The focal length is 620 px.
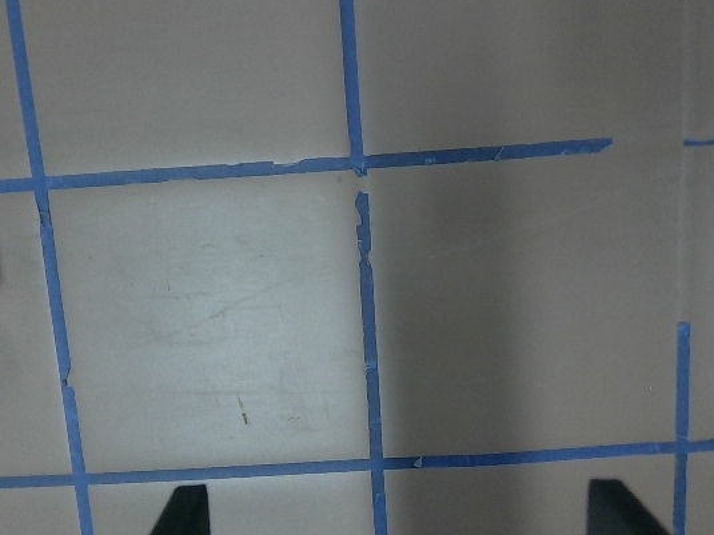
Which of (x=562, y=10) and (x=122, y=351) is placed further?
(x=122, y=351)

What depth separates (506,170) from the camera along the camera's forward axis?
0.46 meters

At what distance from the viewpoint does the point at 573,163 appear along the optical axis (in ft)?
1.51

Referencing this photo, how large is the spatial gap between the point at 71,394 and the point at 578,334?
40.1cm

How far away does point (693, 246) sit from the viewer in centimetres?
47.0

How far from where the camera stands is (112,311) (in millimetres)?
477

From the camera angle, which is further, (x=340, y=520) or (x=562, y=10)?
(x=340, y=520)

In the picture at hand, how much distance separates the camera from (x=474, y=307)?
477 mm

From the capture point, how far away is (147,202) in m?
0.46

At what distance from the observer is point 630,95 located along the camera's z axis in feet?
1.49

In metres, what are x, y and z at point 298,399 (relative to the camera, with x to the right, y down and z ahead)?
(-0.046, 0.105, 0.488)

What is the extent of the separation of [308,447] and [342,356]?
3.15 inches

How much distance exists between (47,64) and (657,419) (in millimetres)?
536

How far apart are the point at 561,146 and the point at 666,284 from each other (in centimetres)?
13.4

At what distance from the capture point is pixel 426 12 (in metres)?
0.44

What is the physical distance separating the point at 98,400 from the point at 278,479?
0.515ft

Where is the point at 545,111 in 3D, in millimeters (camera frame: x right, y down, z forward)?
(137, -114, 454)

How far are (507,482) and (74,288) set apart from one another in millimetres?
375

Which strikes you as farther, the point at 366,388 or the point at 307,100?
the point at 366,388

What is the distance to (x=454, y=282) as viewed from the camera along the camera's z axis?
47.3 cm

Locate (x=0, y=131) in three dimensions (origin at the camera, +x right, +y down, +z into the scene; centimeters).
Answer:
(-26.5, -10.1, 45.5)
